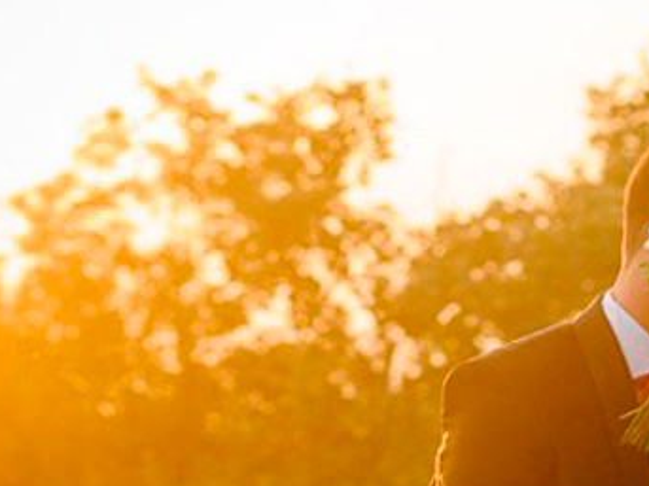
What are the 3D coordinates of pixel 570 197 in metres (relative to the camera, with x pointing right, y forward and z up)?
(1.80, 12.97, 0.34)

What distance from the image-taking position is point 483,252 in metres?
12.9

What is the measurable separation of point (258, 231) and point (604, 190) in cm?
262

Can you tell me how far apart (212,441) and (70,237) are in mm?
1871

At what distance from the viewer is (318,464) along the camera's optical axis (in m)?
12.8

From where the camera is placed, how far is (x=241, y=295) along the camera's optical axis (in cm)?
1341

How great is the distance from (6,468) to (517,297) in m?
4.00

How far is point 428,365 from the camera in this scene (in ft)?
42.4

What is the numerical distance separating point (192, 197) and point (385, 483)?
2.78m

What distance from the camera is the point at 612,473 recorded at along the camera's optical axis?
3892mm

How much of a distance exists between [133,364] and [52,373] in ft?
1.95

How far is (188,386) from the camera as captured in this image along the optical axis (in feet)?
44.2

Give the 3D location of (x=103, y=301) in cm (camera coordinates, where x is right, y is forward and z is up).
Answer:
(-164, 1356, -44)

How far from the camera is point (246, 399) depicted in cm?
1325

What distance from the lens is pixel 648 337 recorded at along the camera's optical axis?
4034mm

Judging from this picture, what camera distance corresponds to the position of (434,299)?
1284 centimetres

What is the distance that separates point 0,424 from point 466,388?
9814mm

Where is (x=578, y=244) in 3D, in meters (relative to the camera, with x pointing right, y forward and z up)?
(1.77, 12.32, -0.01)
